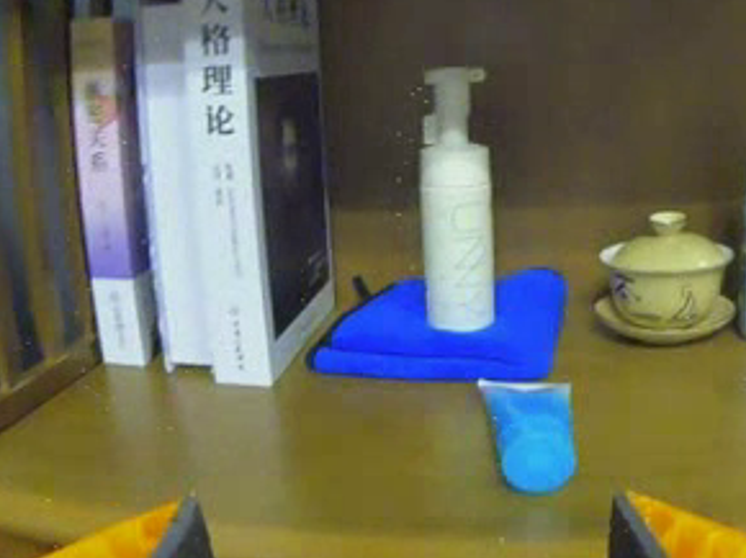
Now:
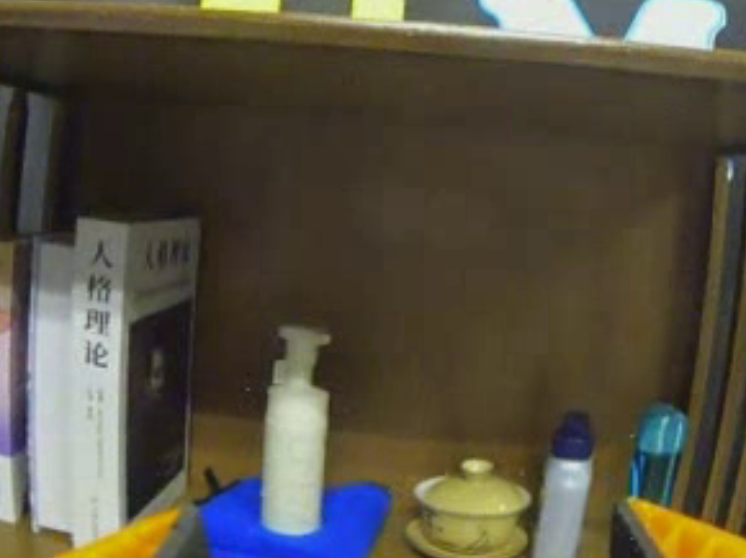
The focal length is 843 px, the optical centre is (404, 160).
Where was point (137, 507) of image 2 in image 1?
[284, 322]
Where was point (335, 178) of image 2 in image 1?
out of view
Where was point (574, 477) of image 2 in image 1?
out of view
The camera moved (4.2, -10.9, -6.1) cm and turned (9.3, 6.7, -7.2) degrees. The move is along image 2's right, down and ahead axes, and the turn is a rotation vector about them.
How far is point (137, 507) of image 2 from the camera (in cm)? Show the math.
In image 1: (284, 322)
Lens distortion: too large to triangulate
Depth ≈ 52.9 cm
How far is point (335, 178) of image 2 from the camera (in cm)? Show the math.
In image 1: out of view, so can't triangulate
Depth ≈ 66.5 cm
